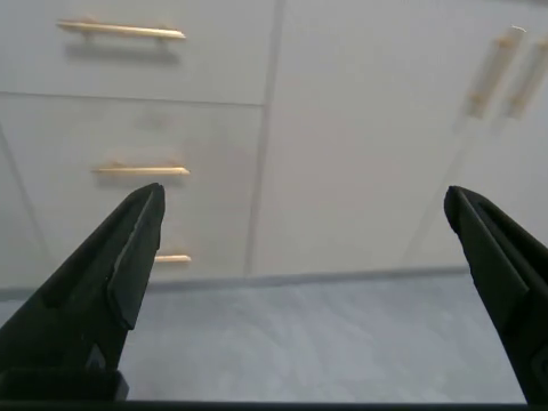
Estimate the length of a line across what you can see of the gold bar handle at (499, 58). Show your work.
Real span ≈ 16.9 cm
Endpoints: (473, 116), (515, 27)
Apparent span = √((515 − 473)² + (116 − 27)²) = 98 px
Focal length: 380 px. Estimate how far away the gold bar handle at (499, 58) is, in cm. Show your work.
Depth = focal length × real span ÷ apparent span = 380 × 16.9 ÷ 98 = 65.5 cm
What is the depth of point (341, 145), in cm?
75.2
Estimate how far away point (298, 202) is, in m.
0.836
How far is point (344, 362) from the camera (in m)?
0.887
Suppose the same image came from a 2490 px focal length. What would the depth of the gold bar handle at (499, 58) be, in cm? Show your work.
Depth = focal length × real span ÷ apparent span = 2490 × 16.9 ÷ 98 = 429.4 cm
